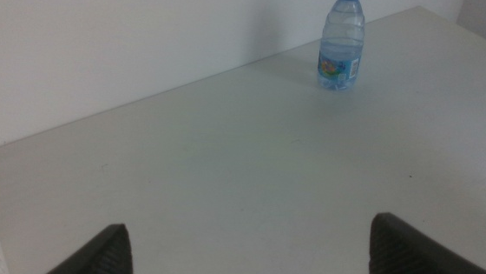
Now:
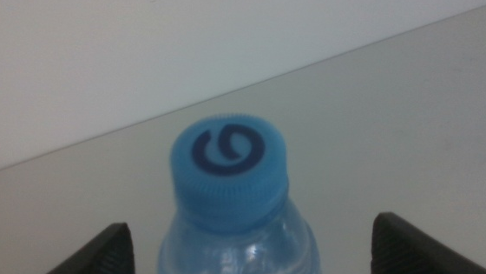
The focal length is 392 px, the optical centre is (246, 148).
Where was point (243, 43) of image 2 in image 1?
[227, 46]
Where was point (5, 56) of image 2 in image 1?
[105, 60]
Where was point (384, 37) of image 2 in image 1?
[315, 38]
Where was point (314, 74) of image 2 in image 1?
[271, 62]
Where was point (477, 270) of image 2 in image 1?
on the gripper
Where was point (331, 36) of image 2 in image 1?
[281, 40]
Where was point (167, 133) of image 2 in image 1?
[185, 99]
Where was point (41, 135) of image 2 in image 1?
[117, 101]
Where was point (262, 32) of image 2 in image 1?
[238, 40]
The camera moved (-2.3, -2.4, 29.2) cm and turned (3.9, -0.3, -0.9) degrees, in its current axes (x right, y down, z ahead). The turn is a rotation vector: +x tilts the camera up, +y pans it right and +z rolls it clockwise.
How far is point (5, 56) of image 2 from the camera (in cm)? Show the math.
Same point in image 1: (105, 60)
Lens distortion: small
Without the rotation = (105, 60) rotated by (-3.9, 0.3, 0.9) degrees = (110, 86)
Disparity in x = 110 - 5 = 105 px
Pixels from centre = 110 - 246 = -136 px
Depth = (focal length · move right - pixels from centre · move ahead) / disparity = (392 · (-2.3) - (-136) · 29.2) / 105 = (-901.6 - (-3971.2)) / 105 = 3069.6 / 105 = 29.2 cm
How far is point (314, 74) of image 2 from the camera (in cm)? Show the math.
Same point in image 1: (271, 62)
Lens distortion: small
Without the rotation = (271, 62) rotated by (-3.9, 0.3, 0.9) degrees = (274, 90)
Disparity in x = 274 - 314 = -40 px
Pixels from centre = 274 - 246 = 28 px
Depth = (focal length · move right - pixels from centre · move ahead) / disparity = (392 · (-2.3) - 28 · 29.2) / (-40) = (-901.6 - 817.6) / (-40) = -1719.2 / (-40) = 43.0 cm
